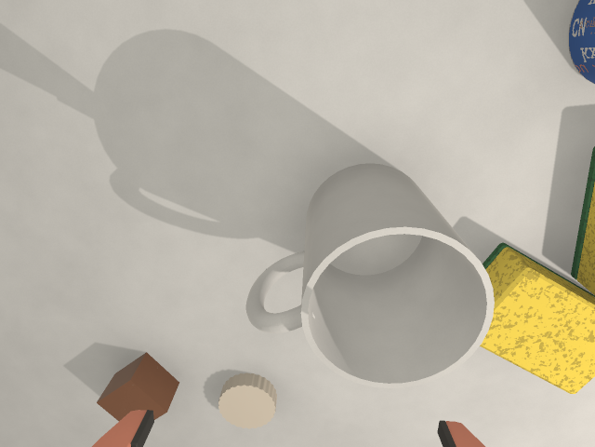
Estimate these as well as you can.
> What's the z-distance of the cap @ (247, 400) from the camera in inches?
12.4 in
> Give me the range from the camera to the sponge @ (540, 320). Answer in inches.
9.8 in
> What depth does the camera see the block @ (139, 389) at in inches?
11.5 in
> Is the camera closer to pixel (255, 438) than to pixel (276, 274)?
no
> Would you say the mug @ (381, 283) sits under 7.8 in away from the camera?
no
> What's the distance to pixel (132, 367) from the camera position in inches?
12.2 in
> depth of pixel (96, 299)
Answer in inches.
11.9 in
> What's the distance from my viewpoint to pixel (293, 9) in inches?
8.8 in
